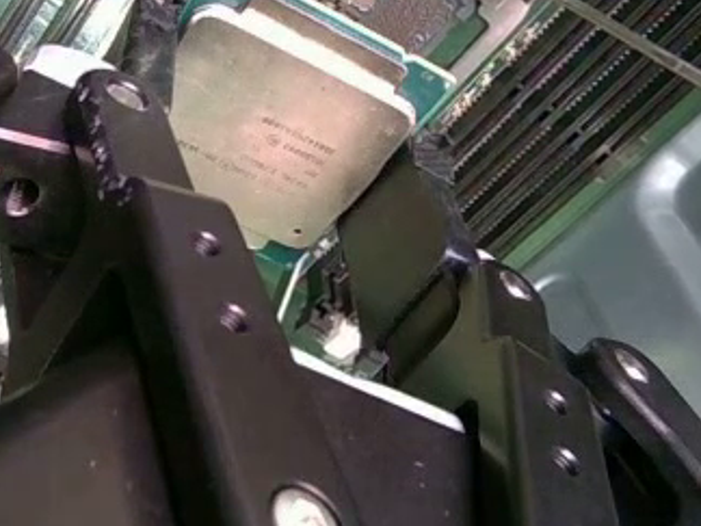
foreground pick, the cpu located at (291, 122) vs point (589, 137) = cpu located at (291, 122)
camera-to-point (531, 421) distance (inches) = 4
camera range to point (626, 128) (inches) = 9
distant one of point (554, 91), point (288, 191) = point (554, 91)
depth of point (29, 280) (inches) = 4
